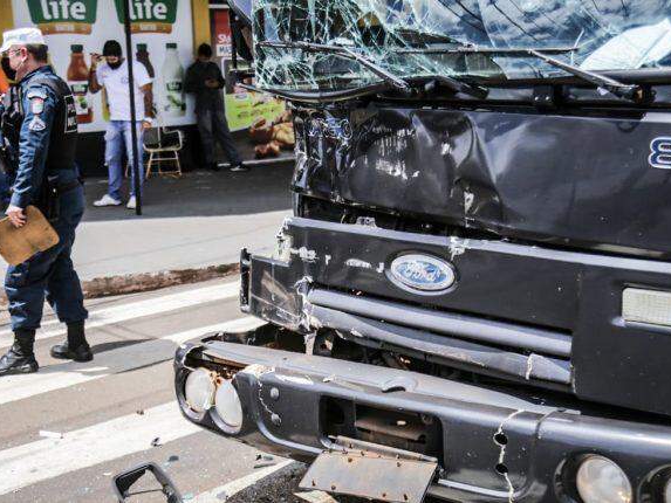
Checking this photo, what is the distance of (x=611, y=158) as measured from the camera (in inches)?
118

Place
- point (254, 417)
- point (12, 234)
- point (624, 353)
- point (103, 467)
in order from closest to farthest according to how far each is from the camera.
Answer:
point (624, 353) → point (254, 417) → point (103, 467) → point (12, 234)

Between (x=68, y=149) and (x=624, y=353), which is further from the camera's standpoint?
(x=68, y=149)

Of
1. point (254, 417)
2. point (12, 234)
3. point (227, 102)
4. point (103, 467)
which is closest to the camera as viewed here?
point (254, 417)

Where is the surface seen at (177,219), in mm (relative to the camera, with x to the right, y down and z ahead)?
(-1850, -377, 11002)

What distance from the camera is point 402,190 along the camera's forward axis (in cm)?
358

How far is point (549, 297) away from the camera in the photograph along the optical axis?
3.17 meters

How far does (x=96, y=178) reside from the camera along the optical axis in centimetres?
1377

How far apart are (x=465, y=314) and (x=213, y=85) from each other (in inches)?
442

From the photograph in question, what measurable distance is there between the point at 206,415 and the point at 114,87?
8.46m

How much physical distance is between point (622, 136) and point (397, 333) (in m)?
1.12

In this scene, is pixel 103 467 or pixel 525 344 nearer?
pixel 525 344

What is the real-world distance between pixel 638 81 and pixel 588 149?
257 mm

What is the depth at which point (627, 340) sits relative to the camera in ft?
9.73

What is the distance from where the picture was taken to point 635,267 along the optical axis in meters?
2.95

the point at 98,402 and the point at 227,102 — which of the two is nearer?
the point at 98,402

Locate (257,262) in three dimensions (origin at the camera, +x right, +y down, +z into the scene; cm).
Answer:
(-34, 5, 412)

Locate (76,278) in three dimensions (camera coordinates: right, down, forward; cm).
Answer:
(-174, 19, 632)

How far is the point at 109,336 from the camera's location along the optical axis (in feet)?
23.1

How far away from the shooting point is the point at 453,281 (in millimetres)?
3412

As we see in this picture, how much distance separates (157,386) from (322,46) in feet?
9.27

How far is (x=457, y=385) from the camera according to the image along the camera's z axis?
3408 mm

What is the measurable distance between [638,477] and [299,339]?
6.06 feet
